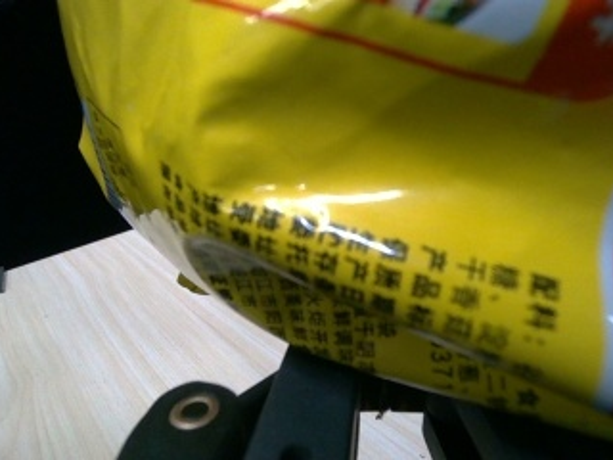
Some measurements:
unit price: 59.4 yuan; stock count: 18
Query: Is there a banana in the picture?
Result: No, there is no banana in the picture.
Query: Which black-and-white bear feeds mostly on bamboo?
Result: The giant panda
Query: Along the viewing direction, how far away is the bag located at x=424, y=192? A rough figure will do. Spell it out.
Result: Fifty-three millimetres.
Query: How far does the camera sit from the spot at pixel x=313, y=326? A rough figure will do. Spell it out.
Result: Sixty-three millimetres.
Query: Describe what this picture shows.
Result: A shiny yellow package with dark Chinese printing is seen up close above a pale wood-grain surface, with black gripper parts at the bottom edge.
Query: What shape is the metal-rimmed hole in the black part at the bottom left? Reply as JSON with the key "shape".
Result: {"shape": "round"}
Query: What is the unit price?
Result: 59.4 yuan
